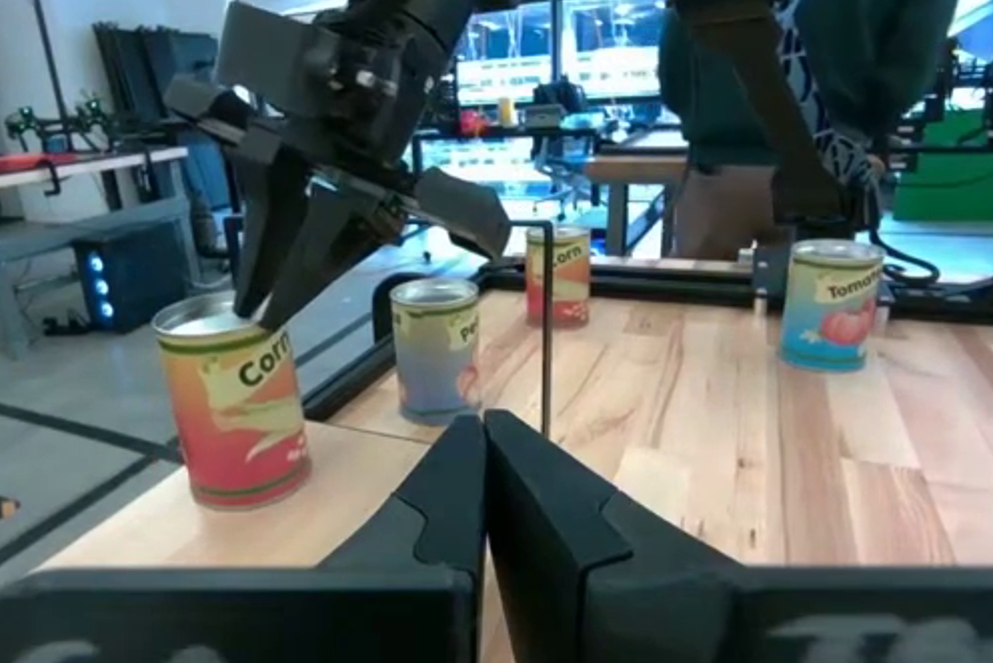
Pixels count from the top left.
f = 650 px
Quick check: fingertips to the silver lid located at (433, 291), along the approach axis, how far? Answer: 383 mm
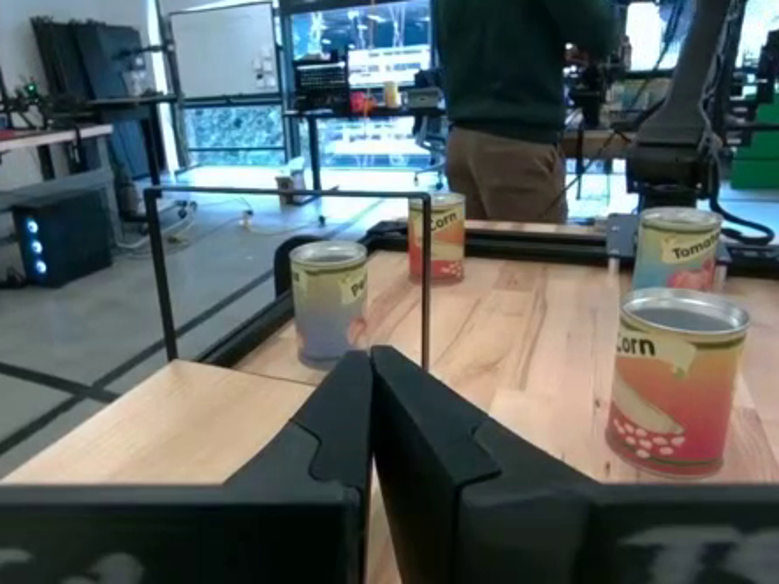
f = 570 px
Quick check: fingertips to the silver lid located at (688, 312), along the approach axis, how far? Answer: 212 mm
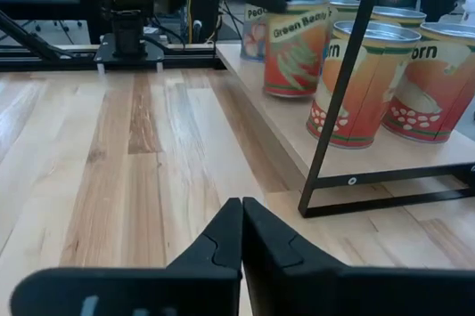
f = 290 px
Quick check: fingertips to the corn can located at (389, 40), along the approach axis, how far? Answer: 142 mm
